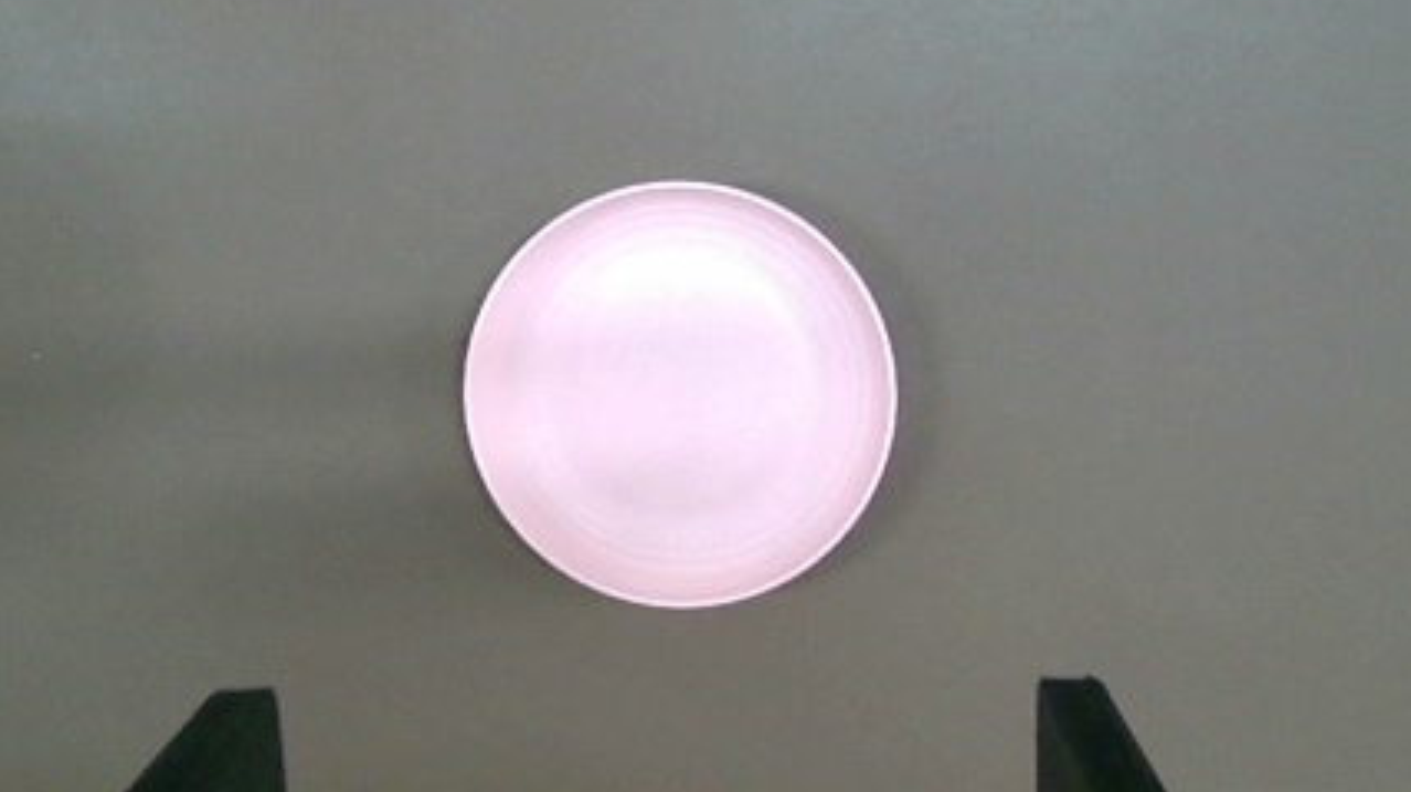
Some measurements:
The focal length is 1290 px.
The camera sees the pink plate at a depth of 59.8 cm.
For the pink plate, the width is 19.7 cm.
